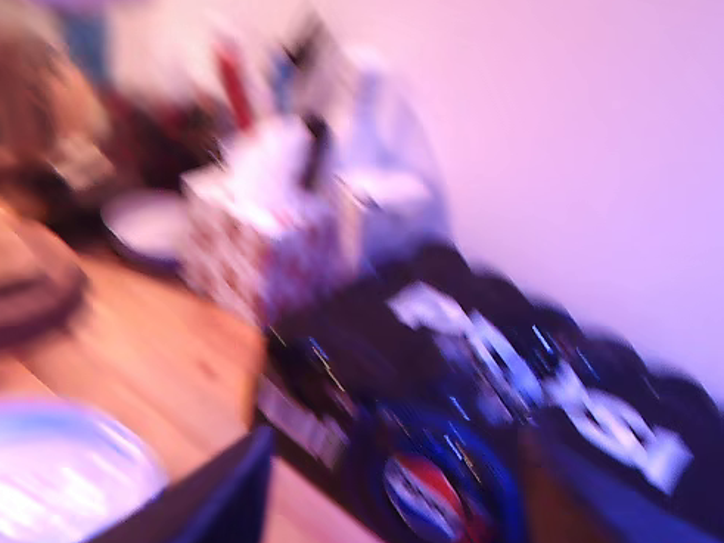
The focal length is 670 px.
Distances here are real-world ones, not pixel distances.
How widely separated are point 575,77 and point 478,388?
11.50 inches

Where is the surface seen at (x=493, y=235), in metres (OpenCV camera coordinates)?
(0.138, -0.038, 0.701)

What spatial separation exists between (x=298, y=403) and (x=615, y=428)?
9.86 inches

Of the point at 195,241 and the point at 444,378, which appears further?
the point at 195,241

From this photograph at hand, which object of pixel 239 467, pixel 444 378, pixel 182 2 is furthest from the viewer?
pixel 182 2

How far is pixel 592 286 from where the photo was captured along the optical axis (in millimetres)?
648

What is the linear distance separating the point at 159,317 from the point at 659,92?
51.8 centimetres

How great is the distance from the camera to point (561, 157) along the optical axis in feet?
2.062

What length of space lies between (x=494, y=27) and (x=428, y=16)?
74 mm

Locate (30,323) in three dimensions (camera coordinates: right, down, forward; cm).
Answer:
(-30.8, 4.9, 63.3)

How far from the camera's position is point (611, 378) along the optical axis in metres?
0.562

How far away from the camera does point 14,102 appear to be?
2.768 ft

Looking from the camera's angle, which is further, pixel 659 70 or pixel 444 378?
pixel 659 70

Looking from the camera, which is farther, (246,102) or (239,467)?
(246,102)

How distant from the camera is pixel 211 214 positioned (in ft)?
2.231

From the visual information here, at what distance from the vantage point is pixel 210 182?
0.699 m

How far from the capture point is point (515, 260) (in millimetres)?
694

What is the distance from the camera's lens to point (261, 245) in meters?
0.655

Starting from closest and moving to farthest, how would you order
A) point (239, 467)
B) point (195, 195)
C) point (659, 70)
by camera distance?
point (239, 467), point (659, 70), point (195, 195)

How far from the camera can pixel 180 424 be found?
0.588 metres

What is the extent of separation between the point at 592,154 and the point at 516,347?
191mm

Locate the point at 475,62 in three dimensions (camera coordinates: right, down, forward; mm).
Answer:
(110, -201, 652)
